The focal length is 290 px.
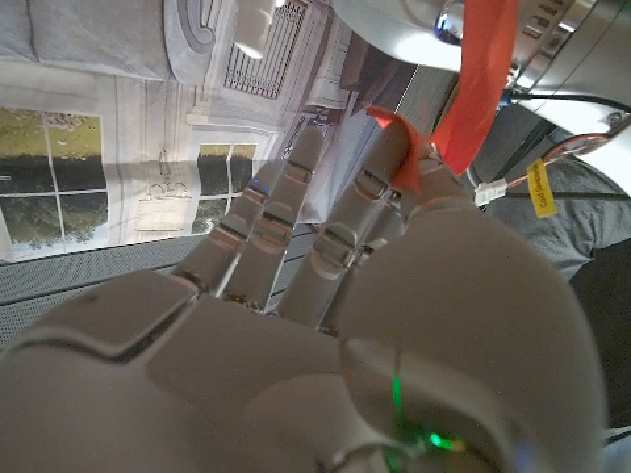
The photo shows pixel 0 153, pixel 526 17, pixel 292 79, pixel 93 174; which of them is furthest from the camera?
pixel 292 79

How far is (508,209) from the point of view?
0.977 meters

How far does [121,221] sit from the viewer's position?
0.612 metres

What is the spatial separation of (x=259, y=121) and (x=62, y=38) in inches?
14.86

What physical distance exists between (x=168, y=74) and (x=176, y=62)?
0.024m

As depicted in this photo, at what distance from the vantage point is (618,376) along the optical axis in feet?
4.576

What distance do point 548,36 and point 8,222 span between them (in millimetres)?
711

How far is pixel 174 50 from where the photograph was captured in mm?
522

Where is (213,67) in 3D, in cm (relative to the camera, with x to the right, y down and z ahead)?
(-20.2, -30.7, 58.1)

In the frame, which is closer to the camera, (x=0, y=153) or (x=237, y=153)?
(x=0, y=153)

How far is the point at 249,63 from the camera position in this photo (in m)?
0.621

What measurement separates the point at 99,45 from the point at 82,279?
3.469ft

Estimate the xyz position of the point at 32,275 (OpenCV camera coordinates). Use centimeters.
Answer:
(-108.4, 13.8, 107.3)

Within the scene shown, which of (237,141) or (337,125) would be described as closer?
(237,141)

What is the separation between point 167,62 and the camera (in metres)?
0.527

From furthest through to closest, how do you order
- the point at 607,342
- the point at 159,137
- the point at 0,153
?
the point at 607,342 > the point at 159,137 > the point at 0,153

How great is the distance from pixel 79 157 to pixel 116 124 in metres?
0.082

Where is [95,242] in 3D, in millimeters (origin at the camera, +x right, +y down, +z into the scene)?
(-469, 12, 605)

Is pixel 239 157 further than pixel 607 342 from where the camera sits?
No

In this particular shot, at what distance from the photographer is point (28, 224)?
0.490m

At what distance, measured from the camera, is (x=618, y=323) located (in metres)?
1.375

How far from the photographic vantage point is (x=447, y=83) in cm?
172.7

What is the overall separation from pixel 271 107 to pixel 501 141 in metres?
1.437
